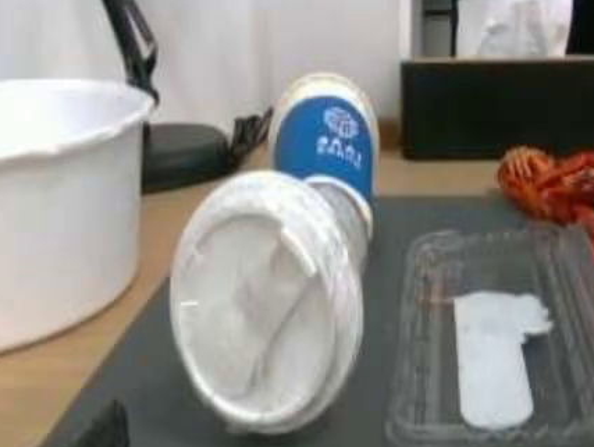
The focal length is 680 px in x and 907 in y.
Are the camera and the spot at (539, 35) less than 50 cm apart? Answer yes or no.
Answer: No
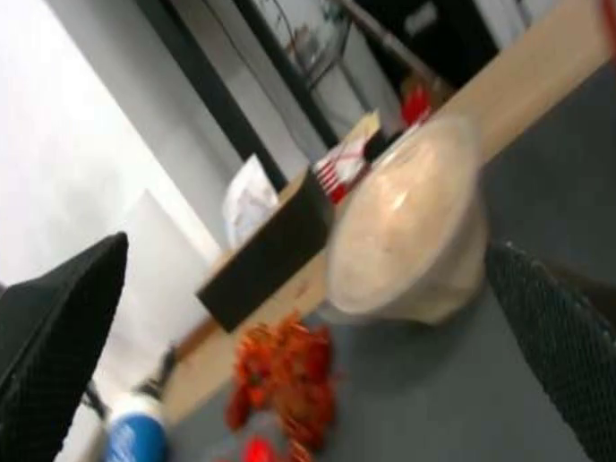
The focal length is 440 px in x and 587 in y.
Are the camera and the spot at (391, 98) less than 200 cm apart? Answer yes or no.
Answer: No
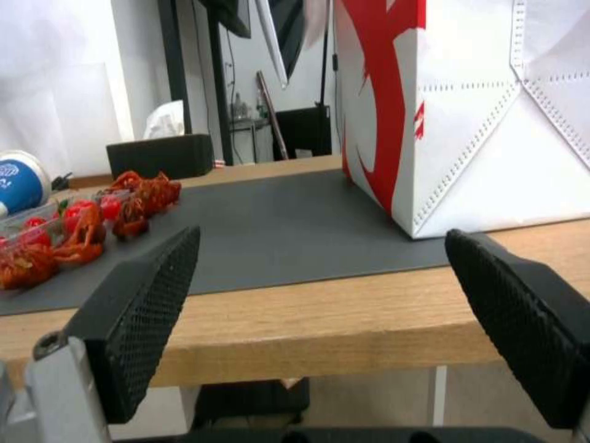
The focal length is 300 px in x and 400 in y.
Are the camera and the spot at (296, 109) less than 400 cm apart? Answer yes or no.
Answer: Yes
